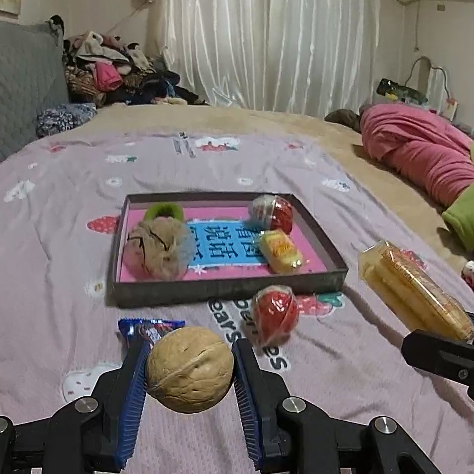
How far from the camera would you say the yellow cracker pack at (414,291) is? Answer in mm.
Approx. 131 mm
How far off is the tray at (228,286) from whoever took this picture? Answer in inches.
Approx. 14.2 in
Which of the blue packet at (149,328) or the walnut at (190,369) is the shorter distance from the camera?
The walnut
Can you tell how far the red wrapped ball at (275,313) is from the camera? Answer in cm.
Approx. 29.0 cm
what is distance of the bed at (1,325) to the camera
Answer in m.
Approx. 0.299 m
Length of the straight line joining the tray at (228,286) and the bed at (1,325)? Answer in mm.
Approx. 275 mm
